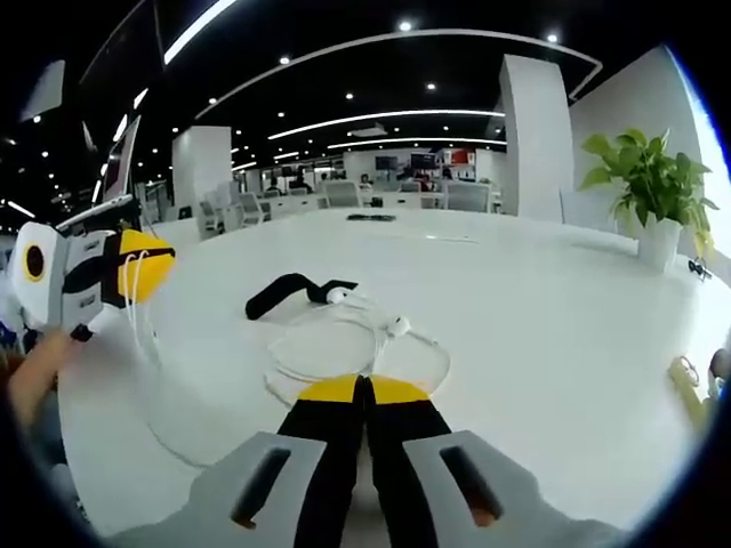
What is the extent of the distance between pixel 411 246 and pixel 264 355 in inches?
12.82

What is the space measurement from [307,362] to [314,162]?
17.722 feet

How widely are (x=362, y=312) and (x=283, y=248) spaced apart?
0.291 metres

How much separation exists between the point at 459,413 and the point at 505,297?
0.520 ft

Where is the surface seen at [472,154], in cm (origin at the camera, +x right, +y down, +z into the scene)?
(244.0, -265.4, 458.4)

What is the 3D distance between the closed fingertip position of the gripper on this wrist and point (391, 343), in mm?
40

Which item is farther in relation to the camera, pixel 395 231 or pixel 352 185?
pixel 352 185

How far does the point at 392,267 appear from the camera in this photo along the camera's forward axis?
1.033ft

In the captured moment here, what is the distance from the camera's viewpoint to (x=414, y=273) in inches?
11.59

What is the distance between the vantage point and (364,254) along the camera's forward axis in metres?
0.383

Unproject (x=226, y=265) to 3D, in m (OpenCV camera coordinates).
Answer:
(-0.230, -0.012, 0.360)

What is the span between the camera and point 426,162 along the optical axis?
4.672m

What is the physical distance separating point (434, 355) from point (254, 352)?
5.01 inches

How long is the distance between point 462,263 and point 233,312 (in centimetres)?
29.4

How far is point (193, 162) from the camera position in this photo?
337.3 cm

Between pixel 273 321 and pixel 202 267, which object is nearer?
pixel 273 321

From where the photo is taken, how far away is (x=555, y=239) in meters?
0.486

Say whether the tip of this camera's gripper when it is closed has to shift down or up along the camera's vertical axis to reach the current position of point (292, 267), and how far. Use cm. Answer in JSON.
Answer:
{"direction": "up", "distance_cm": 6.2}

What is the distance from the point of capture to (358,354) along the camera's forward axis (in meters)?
0.157

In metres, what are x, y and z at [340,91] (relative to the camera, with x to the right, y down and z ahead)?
(-0.412, -3.261, 3.458)

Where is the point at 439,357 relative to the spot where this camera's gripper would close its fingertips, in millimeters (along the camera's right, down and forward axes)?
(38, 1, 19)

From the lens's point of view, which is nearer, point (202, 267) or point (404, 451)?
point (404, 451)

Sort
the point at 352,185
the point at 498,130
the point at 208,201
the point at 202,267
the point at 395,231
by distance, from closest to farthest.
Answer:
the point at 202,267
the point at 395,231
the point at 352,185
the point at 208,201
the point at 498,130

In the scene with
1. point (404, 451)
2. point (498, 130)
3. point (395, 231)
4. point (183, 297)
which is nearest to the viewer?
point (404, 451)

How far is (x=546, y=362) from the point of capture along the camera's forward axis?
123mm

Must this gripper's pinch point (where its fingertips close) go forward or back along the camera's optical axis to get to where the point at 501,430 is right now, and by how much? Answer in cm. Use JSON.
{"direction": "back", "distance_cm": 4.2}

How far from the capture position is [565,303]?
0.192 metres
